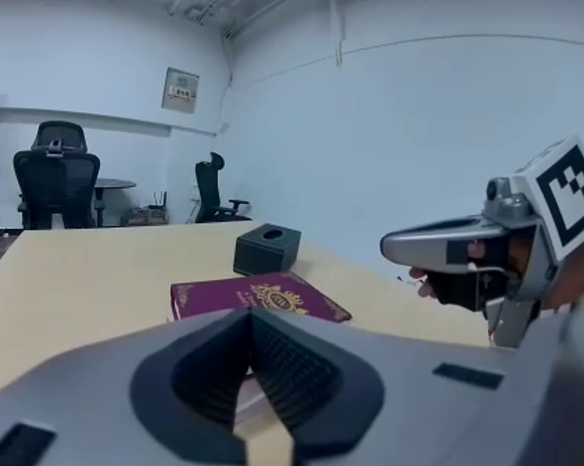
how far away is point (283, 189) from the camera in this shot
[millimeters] 2042 millimeters.
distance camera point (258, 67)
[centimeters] 202.8 centimeters.
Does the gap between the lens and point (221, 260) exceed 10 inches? Yes.
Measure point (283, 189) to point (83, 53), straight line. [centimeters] 274.3 centimeters.
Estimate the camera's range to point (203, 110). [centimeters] 235.0 centimeters.
